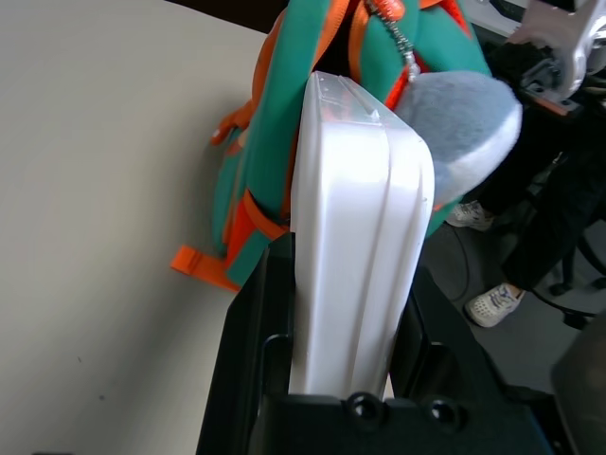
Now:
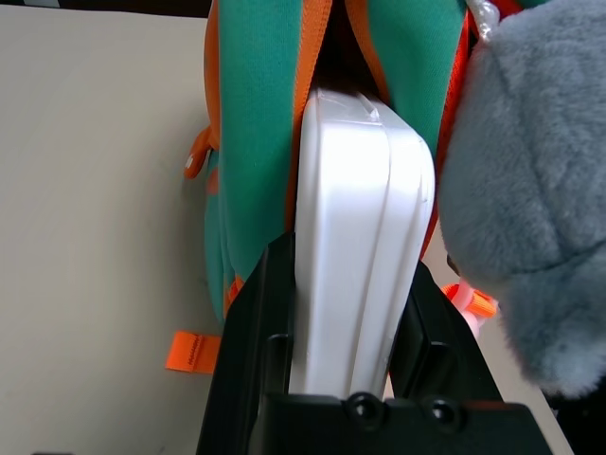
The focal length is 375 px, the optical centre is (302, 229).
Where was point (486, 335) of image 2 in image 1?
hidden
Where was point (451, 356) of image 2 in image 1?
on the gripper
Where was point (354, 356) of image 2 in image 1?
moved
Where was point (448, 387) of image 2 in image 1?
on the gripper
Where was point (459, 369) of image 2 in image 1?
on the gripper
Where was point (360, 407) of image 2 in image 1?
on the gripper
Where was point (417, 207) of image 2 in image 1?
moved
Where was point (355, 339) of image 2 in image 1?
moved
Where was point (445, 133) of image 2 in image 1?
hidden
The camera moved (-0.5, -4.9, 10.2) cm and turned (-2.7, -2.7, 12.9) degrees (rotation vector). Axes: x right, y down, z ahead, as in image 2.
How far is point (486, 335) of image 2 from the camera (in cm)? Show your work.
Same point in image 1: hidden, so can't triangulate
Estimated depth ≈ 29.8 cm
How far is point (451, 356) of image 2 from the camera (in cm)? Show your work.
Same point in image 1: it moves with the camera, so can't triangulate
Estimated depth ≈ 8.2 cm
